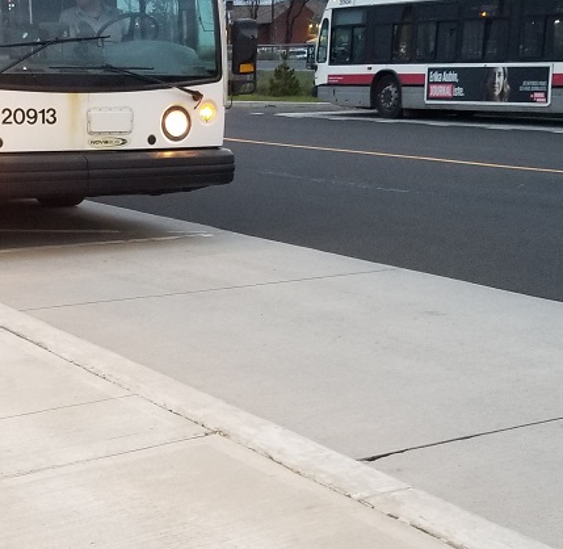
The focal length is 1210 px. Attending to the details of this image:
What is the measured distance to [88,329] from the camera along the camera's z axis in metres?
6.68

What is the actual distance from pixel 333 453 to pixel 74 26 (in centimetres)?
530

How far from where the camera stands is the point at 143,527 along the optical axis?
387 cm

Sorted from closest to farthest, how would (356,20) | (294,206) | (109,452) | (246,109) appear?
(109,452), (294,206), (356,20), (246,109)

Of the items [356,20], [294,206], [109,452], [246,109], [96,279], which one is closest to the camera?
[109,452]

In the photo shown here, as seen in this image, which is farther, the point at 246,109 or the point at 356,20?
the point at 246,109

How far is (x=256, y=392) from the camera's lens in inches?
215

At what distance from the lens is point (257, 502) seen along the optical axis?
13.4 feet

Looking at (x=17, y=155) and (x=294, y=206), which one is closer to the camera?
(x=17, y=155)

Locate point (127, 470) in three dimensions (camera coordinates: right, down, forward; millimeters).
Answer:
(-557, 712, 4352)

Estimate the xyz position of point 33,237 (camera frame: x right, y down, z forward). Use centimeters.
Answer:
(-208, -31, 1001)

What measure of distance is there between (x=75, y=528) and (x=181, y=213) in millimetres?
8413

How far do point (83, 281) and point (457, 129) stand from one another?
1768 cm

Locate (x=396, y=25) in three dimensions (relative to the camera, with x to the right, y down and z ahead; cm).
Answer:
(265, -575, 2834)

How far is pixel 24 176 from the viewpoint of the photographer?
868cm

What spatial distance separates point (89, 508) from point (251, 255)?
5.30 metres

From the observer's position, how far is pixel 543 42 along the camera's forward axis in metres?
25.1

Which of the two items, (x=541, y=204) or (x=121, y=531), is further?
(x=541, y=204)

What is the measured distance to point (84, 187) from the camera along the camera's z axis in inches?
354

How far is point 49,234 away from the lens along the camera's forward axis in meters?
10.2

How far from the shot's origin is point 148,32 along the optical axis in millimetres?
9227

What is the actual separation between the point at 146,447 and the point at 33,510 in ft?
2.27

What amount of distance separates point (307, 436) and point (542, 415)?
1058 millimetres
